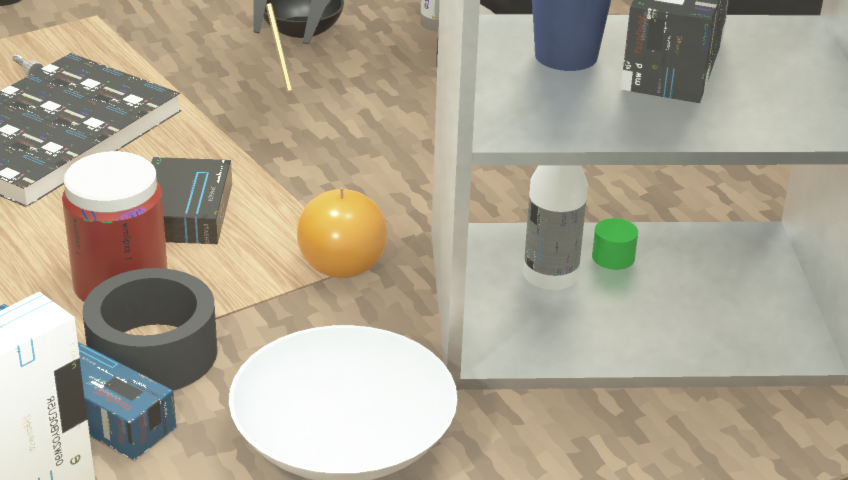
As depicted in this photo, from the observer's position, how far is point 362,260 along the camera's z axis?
1.32 m

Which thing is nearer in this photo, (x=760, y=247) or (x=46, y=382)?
(x=46, y=382)

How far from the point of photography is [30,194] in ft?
4.69

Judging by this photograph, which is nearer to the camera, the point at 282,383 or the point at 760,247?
the point at 282,383

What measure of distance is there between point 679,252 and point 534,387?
228 mm

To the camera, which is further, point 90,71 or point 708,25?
point 90,71

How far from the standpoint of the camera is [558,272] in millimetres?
1319

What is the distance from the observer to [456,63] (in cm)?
110.6

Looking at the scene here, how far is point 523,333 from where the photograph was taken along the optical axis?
1.28 metres

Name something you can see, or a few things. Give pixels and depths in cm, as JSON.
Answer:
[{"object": "bottle", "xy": [555, 226], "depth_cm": 129.2}, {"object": "bolt", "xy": [27, 65], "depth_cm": 162.1}]

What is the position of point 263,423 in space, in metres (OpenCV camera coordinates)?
(-0.122, 0.139, 1.172)

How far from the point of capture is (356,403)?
3.969ft

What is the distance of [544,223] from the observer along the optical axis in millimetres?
1294

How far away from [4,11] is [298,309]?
0.67 meters

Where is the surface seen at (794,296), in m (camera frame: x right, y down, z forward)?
(0.319, 0.049, 1.331)

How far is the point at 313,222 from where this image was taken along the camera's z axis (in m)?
1.31

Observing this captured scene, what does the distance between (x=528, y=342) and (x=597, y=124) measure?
21.3 centimetres

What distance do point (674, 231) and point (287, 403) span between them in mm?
416
